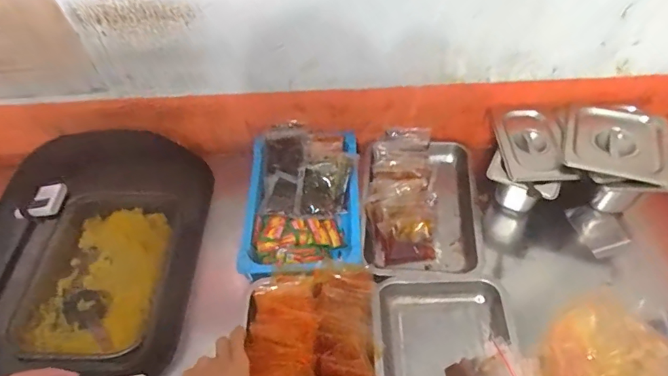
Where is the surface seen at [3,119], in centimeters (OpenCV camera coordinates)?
(-68.2, -14.2, 93.1)

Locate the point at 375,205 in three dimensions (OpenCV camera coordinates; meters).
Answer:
(0.069, 0.029, 0.761)

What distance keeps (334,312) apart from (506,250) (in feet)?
1.320

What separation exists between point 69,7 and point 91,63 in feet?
0.344

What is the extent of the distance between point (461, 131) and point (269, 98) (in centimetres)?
37.8

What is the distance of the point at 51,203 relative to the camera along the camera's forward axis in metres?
0.653

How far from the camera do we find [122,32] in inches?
29.67

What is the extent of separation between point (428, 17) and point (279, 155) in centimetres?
35.8

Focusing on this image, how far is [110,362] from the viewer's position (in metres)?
0.660

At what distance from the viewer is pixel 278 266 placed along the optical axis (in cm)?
72.0

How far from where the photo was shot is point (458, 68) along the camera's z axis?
2.571 ft

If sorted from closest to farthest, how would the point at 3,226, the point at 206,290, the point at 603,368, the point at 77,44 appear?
1. the point at 603,368
2. the point at 3,226
3. the point at 77,44
4. the point at 206,290

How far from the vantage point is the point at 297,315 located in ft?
2.134

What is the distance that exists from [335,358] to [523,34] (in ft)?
1.894

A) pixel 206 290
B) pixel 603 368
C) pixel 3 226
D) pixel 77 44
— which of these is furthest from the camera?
pixel 206 290

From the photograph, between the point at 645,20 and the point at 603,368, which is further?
the point at 645,20

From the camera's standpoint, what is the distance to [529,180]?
730mm

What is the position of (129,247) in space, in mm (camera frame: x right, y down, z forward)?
(-363, 105, 798)

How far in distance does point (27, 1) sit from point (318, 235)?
604mm

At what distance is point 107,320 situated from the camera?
2.328 feet

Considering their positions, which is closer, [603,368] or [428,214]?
[603,368]

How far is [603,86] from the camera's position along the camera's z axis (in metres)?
0.820

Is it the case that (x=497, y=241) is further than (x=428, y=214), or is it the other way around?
(x=497, y=241)
